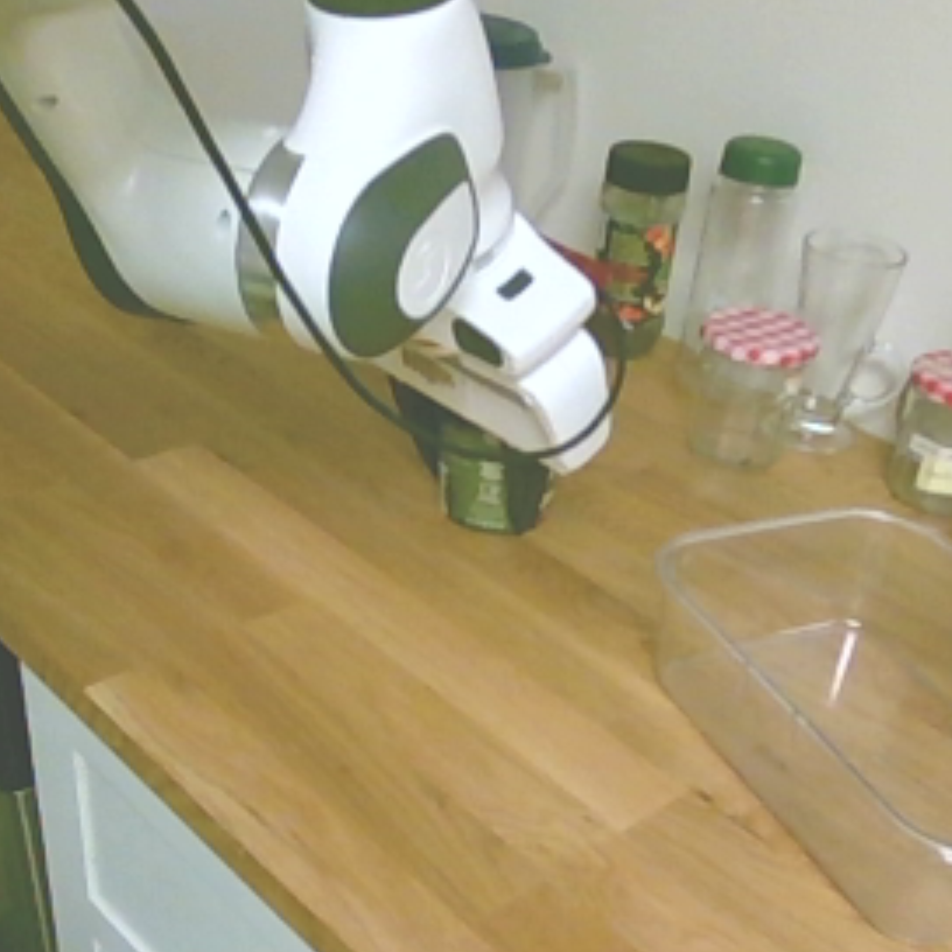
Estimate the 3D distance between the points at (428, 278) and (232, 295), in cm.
8.7
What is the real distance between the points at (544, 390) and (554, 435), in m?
0.030
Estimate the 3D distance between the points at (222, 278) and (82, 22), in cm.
11.2
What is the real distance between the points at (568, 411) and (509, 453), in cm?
8.7
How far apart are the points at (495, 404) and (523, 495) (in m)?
0.081
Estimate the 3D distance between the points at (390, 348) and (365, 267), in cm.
4.6
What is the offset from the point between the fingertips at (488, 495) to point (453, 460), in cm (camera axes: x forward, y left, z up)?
1.1, 2.3, 2.5
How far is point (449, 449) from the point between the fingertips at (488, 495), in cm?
3.9
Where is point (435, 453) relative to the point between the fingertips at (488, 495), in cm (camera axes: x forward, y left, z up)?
-0.7, 3.4, 2.6
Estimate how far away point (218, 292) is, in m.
0.609
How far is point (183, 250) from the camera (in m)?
0.604
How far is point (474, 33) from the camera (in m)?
0.609
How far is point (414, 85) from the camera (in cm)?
59.1
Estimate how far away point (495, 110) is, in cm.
64.2
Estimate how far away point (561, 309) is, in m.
0.694
